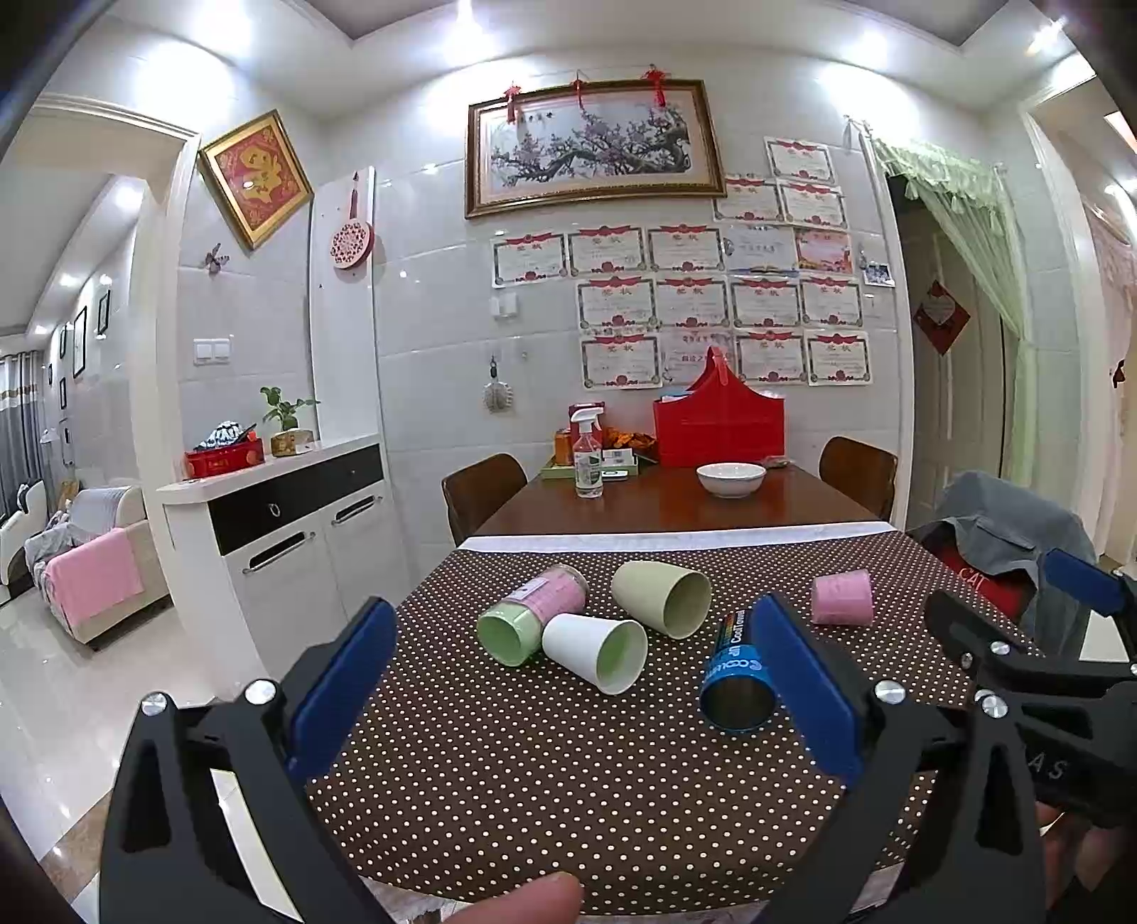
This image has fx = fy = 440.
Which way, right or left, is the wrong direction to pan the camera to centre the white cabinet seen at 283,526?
right
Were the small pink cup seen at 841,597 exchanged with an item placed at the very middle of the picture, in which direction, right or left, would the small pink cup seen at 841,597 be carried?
left
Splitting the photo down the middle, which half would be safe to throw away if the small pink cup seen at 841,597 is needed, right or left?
left
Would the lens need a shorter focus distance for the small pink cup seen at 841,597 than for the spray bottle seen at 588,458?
yes
